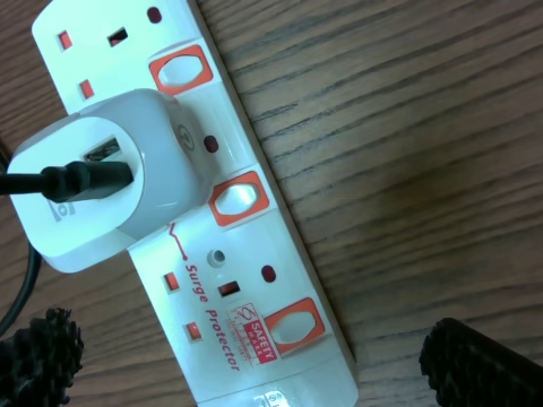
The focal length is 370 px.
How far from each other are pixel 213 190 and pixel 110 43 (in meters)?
0.073

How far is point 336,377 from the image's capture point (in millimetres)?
145

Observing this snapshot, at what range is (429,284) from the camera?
155 mm

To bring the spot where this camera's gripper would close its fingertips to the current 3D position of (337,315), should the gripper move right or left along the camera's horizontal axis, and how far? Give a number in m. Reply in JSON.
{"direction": "right", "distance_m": 0.032}

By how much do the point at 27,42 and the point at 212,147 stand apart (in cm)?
12.0

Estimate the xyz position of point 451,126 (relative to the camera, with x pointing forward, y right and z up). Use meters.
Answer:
(0.148, 0.072, 0.031)

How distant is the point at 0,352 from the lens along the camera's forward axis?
0.227 ft

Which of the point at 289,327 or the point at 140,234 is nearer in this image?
the point at 140,234

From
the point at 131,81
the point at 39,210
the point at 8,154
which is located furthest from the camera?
the point at 8,154

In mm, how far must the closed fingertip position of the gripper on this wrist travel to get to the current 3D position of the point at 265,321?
50

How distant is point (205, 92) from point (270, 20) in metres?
0.045

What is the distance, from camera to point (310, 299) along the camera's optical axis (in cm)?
14.4

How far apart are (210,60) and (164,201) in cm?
6.3

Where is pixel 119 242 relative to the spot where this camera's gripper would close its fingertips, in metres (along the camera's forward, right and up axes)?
(0.024, -0.047, 0.022)

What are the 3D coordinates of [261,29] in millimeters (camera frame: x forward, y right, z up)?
(156, -4, 74)

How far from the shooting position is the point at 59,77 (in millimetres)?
148

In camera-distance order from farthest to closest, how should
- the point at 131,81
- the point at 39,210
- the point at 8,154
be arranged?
the point at 8,154 > the point at 131,81 > the point at 39,210

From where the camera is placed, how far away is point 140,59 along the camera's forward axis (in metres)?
0.141

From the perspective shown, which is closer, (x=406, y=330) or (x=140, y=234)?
(x=140, y=234)

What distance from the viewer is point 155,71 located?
0.461ft

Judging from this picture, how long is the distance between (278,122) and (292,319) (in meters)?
0.082

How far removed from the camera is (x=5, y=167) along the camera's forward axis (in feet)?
0.603

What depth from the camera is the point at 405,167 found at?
0.152 meters

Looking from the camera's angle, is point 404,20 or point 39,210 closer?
point 39,210

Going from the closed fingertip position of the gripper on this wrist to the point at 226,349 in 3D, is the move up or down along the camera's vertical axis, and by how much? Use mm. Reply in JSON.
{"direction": "down", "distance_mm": 25}

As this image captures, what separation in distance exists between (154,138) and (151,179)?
12mm

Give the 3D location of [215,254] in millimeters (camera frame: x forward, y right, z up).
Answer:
(145, -22, -20)
